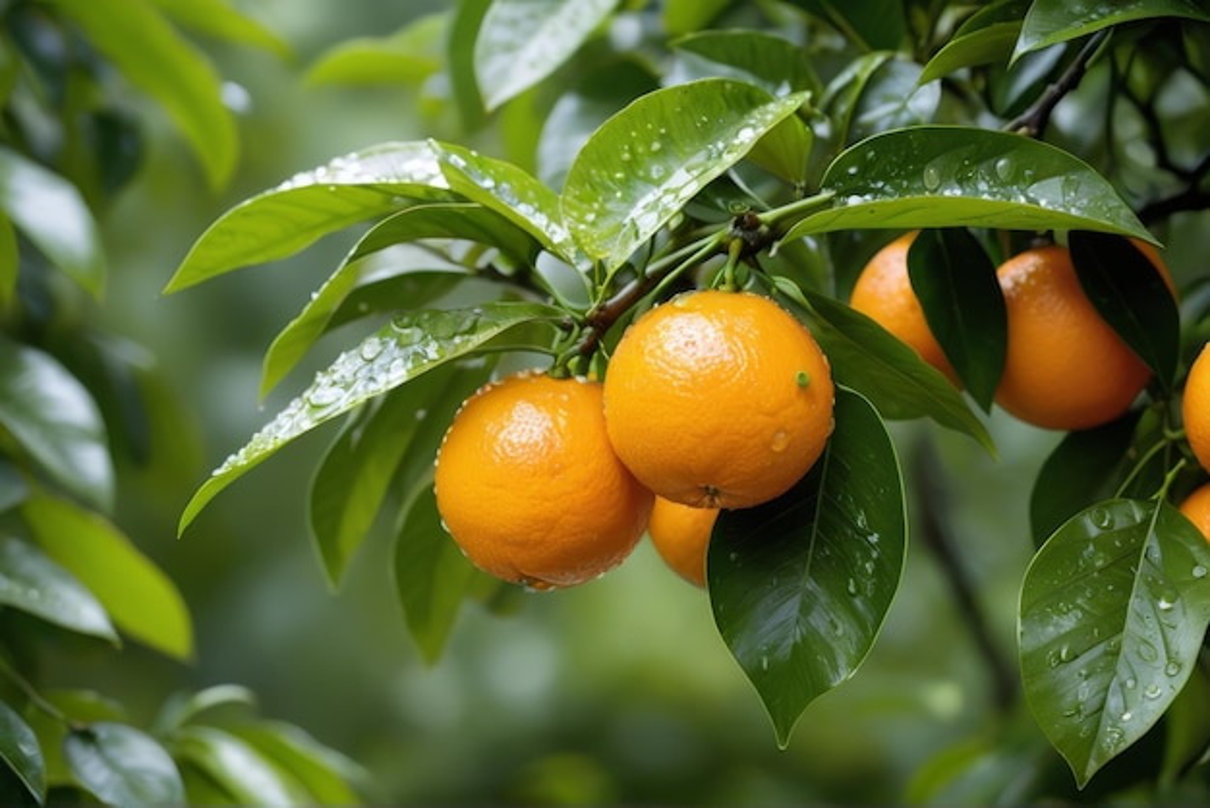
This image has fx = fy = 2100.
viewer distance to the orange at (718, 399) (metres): 0.611
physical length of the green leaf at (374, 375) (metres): 0.129
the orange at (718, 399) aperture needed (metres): 0.067
